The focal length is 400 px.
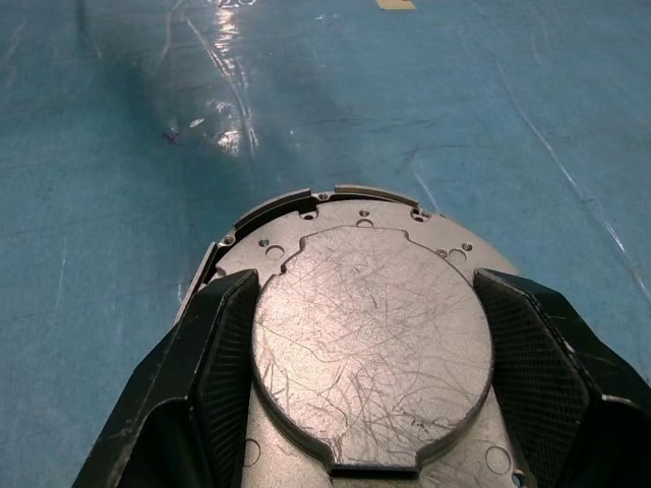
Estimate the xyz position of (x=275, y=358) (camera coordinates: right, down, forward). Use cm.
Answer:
(-0.9, 2.2, 8.0)

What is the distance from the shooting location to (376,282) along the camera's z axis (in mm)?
93

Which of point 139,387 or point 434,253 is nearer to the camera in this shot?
point 139,387

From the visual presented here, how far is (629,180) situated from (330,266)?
0.578 ft

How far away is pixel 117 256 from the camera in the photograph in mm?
153

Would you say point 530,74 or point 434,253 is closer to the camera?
point 434,253

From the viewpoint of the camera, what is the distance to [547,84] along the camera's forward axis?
0.749ft

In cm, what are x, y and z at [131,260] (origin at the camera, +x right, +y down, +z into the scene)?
(-7.1, 0.6, 15.2)

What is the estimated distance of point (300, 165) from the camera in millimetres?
185

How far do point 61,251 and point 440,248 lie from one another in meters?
0.139

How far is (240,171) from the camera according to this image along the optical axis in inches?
7.11

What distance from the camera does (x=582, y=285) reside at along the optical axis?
0.516ft

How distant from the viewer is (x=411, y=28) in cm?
25.4

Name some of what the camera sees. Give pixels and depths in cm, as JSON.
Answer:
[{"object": "scratched round lid", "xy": [371, 337], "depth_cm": 8.3}]

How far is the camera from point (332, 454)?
68mm

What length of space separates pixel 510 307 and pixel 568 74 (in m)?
0.218

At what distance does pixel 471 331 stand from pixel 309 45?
21.0cm

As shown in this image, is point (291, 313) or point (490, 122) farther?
point (490, 122)
